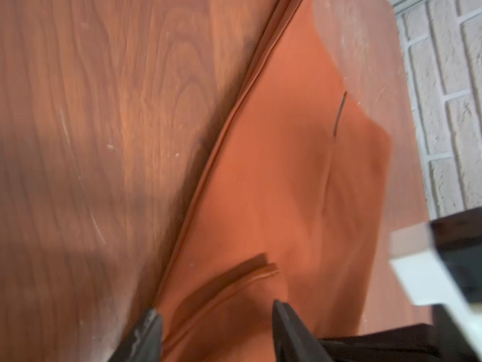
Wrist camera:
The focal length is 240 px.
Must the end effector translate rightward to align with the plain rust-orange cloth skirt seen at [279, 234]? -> yes
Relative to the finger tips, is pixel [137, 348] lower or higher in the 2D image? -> lower
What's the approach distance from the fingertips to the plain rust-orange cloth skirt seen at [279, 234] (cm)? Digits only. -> 7.2
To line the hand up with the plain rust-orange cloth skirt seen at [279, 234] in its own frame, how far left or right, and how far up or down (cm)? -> right 4.2 / down 2.5
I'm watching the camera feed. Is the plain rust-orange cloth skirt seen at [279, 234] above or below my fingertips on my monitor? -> above
